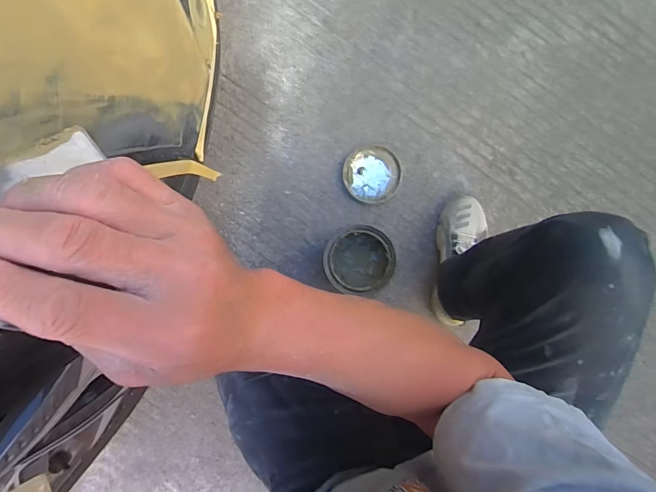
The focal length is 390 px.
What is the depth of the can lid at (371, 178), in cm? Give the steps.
Opposite edges: (341, 174), (401, 174)
True size ≈ 12.4 cm
Apparent size = 401 − 341 = 60 px
Depth = focal length × true size / apparent size = 390 × 12.4 / 60 = 80.6 cm
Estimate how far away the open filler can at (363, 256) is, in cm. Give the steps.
Opposite edges: (322, 260), (396, 260)
True size ≈ 14.8 cm
Apparent size = 396 − 322 = 74 px
Depth = focal length × true size / apparent size = 390 × 14.8 / 74 = 78.0 cm
